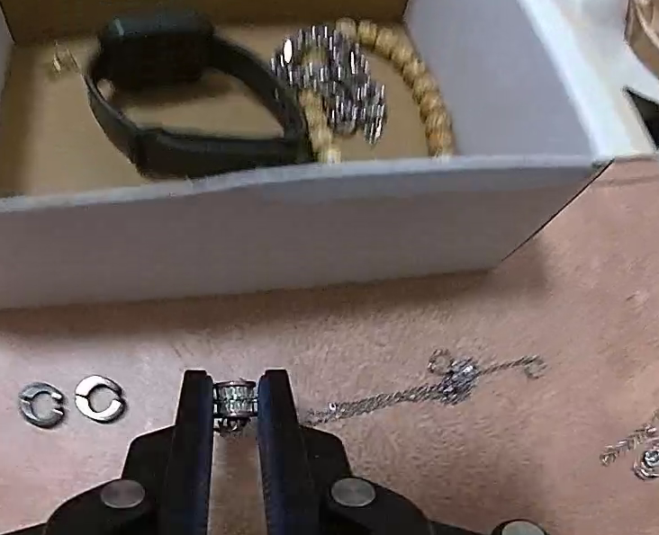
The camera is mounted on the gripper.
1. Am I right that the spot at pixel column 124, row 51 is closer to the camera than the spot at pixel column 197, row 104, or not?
Yes.
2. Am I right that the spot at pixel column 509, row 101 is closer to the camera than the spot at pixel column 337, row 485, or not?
No.
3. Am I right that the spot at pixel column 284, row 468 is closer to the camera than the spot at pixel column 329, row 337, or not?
Yes.
